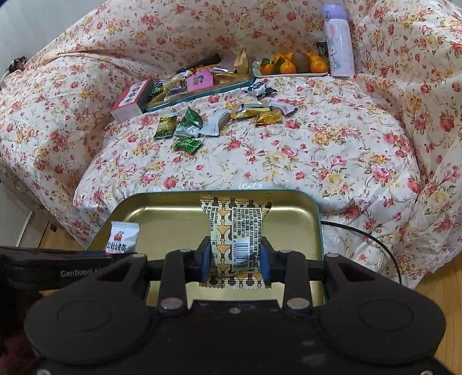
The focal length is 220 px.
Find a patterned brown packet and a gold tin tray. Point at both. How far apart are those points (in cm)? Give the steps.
Patterned brown packet: pixel (236, 219), depth: about 13.2 cm
Gold tin tray: pixel (172, 220), depth: about 30.7 cm
Difference across the image: about 9.9 cm
Depth difference = 30.7 - 13.2 = 17.5 cm
Distance = sqrt(difference across the image^2 + depth difference^2) = sqrt(9.9^2 + 17.5^2) = 20.1 cm
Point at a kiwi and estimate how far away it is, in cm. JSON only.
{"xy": [300, 59], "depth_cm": 45.4}
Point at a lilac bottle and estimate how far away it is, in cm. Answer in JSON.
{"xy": [335, 25], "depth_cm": 35.5}
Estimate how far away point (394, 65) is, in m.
0.280
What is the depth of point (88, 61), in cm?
47.9
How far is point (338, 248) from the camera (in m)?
0.243
